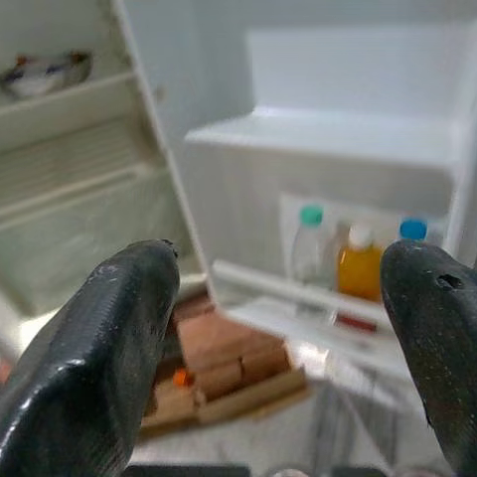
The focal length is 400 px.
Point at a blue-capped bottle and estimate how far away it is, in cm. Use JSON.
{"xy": [411, 229], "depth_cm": 46.8}
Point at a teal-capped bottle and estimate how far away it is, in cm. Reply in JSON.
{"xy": [308, 243], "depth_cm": 58.8}
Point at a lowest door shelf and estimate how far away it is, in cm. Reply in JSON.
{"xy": [302, 298], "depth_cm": 57.9}
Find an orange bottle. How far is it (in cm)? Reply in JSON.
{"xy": [361, 263], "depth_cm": 53.0}
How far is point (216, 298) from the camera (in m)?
0.704
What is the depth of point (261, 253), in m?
0.670
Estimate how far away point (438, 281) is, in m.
0.075
